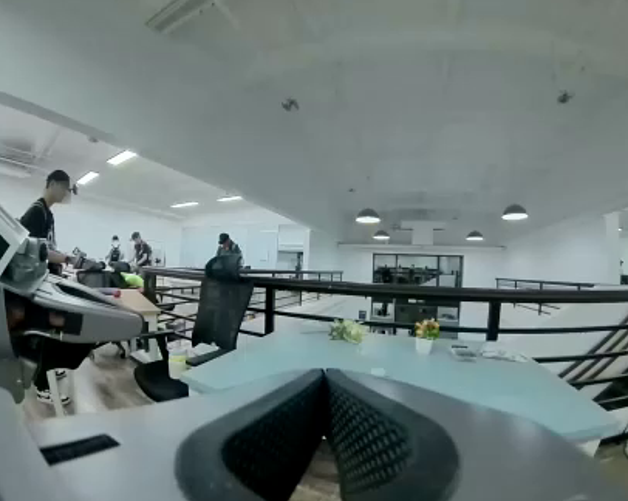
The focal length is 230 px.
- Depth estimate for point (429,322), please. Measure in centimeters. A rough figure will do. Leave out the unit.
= 88
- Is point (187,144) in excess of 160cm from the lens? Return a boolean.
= true
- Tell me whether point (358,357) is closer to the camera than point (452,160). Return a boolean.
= true
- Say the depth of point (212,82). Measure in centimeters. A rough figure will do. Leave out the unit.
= 244
